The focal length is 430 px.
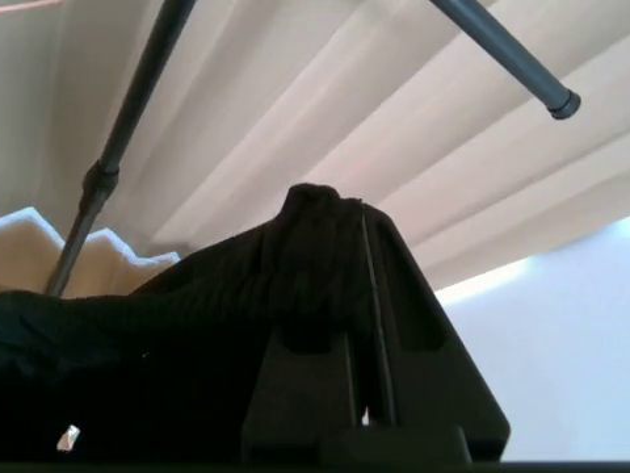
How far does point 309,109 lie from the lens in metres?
0.725

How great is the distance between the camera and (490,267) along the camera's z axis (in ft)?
3.455

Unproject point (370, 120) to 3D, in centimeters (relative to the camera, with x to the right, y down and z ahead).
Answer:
(9.6, -20.1, 73.4)

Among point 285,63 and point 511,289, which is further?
point 511,289

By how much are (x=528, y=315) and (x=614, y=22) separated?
616mm

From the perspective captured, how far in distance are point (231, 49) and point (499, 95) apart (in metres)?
0.428

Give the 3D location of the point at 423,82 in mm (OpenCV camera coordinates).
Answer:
(168, -240, 658)

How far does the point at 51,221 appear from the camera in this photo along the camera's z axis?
1.138m

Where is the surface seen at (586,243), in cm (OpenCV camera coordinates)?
(57.2, 1.5, 88.8)

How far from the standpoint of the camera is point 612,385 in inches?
31.87

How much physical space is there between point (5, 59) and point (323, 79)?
51.2cm

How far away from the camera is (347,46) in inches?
23.82

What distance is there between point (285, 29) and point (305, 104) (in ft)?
0.465

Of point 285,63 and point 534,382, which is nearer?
point 285,63

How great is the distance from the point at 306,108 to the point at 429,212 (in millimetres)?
411

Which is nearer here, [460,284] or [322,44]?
[322,44]

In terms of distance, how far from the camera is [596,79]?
653 millimetres

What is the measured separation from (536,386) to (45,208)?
4.201 ft

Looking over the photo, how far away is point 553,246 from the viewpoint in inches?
38.38

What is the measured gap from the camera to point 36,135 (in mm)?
850

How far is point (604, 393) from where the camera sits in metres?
0.817
